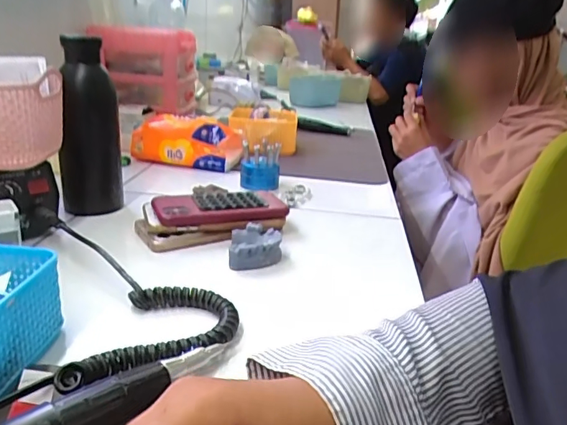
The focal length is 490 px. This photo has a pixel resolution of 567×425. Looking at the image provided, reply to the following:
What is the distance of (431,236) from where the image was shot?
39.14 inches

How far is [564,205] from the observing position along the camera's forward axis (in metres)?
0.82

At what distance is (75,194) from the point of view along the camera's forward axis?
0.57m

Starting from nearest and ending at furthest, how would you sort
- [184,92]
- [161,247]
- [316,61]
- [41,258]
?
[41,258]
[161,247]
[184,92]
[316,61]

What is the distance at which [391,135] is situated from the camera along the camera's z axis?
978 millimetres

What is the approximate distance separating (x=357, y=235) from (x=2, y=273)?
451mm

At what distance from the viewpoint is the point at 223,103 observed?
4.392 feet

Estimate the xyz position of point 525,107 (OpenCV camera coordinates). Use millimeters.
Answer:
(423, -184, 866)

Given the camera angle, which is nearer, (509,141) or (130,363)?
(130,363)

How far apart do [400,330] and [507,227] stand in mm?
584

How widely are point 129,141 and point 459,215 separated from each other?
1.968 ft

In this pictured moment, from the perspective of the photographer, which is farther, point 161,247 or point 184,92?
point 184,92

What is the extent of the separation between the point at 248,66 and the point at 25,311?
65.35 inches

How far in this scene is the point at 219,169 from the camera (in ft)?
2.59

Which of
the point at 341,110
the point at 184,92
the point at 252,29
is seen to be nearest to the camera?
the point at 184,92

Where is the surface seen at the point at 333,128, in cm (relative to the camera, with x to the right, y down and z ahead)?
(11.5, -19.2, 113.4)

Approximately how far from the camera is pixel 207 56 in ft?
4.96

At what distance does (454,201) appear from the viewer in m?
0.94

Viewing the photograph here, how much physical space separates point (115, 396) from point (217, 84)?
121.0 centimetres

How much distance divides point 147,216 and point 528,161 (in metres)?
0.65

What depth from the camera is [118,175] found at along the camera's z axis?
60.3cm

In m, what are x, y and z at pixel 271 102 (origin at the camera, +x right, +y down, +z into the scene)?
(-0.034, -0.328, 1.477)

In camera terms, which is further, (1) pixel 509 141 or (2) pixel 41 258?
(1) pixel 509 141
